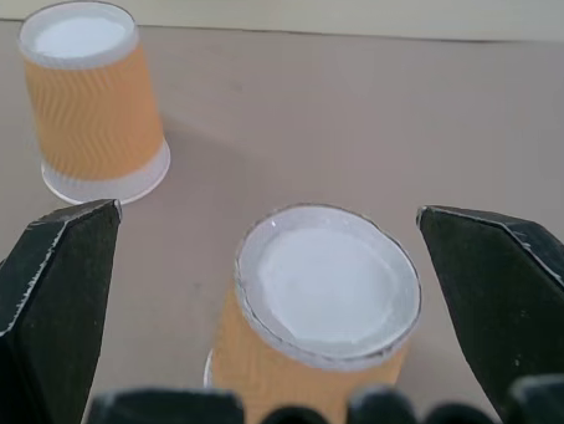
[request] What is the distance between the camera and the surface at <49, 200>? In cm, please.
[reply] 26.7 centimetres
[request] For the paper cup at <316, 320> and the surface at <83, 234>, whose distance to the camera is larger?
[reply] The paper cup at <316, 320>
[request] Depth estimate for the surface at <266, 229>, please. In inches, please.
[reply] 6.2 inches
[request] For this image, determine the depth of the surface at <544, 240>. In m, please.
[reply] 0.077 metres
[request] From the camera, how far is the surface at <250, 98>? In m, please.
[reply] 0.349 metres
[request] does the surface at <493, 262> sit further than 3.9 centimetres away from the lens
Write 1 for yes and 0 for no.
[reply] 1
